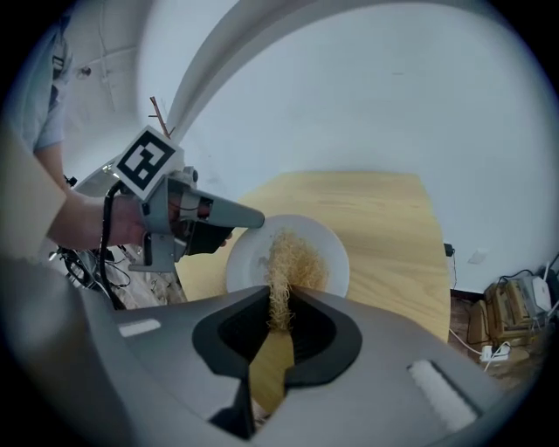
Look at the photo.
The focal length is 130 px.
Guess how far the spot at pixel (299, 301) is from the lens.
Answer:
0.084 m.
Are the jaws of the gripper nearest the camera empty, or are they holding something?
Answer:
They are holding a clump of thin, tan strands.
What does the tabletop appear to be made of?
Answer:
Light-coloured wood
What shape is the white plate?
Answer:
The white plate is round.
